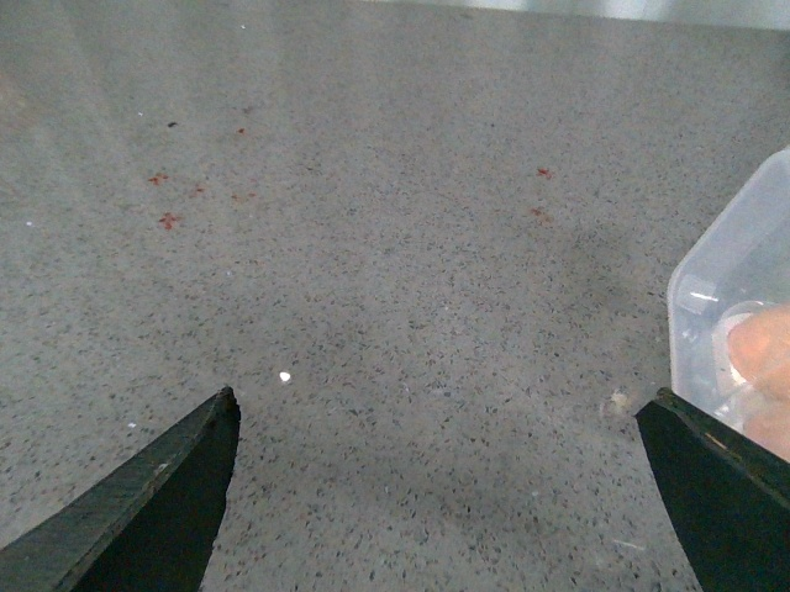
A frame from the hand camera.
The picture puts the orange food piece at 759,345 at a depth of 20.0 cm.
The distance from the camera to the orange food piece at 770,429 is 18.5 cm.
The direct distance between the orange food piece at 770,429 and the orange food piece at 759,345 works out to 3.5 cm.
